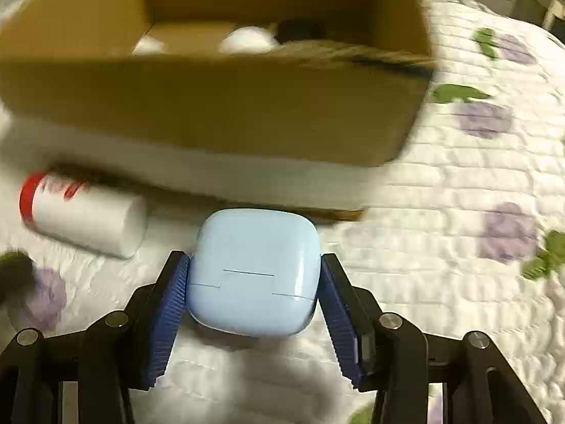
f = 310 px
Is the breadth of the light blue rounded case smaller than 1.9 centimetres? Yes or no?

No

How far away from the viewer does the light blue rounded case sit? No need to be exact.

10 centimetres

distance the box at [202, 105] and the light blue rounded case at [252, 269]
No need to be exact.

5 centimetres

